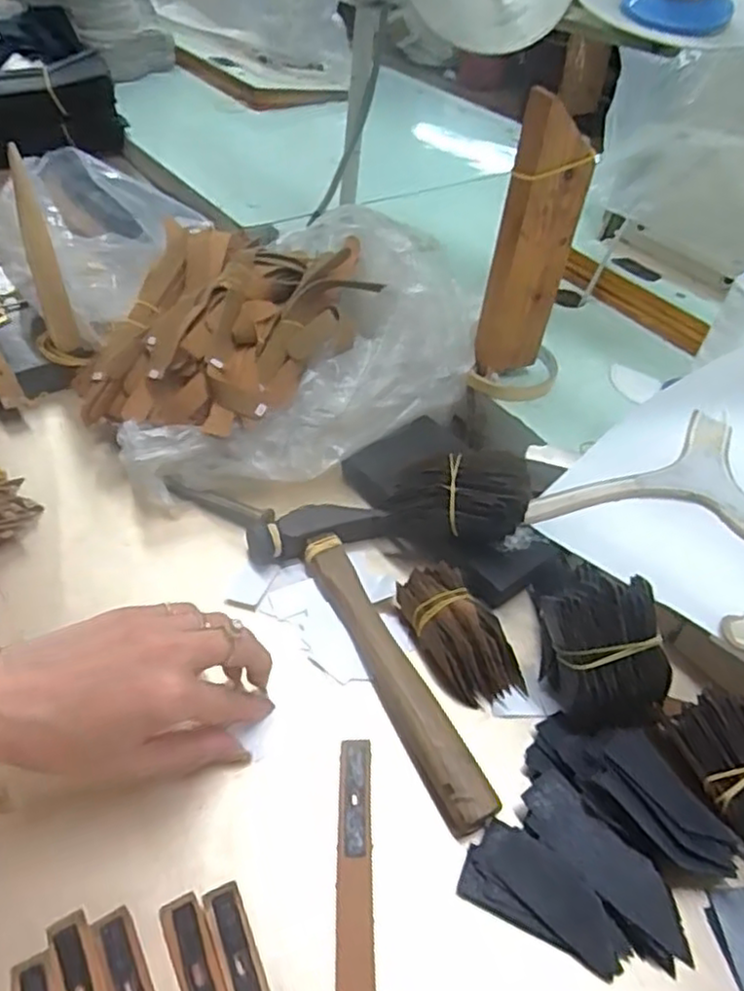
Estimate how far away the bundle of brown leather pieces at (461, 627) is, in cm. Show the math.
Edges: (417, 568), (492, 704)
Physical size ≈ 9.0 cm
Size in pixels = √((492 − 417)² + (704 − 568)²) = 155 px
Focal length ≈ 690 px
Depth = focal length × physical size ÷ size in pixels = 690 × 9.0 ÷ 155 = 40.1 cm
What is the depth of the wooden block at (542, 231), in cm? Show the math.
Edges: (557, 96), (495, 376)
Physical size ≈ 20.4 cm
Size in pixels = √((557 − 495)² + (376 − 96)²) = 287 px
Depth = focal length × physical size ÷ size in pixels = 690 × 20.4 ÷ 287 = 49.0 cm
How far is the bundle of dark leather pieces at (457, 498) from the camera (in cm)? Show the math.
Edges: (387, 497), (531, 497)
Physical size ≈ 9.3 cm
Size in pixels = 531 − 387 = 144 px
Depth = focal length × physical size ÷ size in pixels = 690 × 9.3 ÷ 144 = 44.6 cm
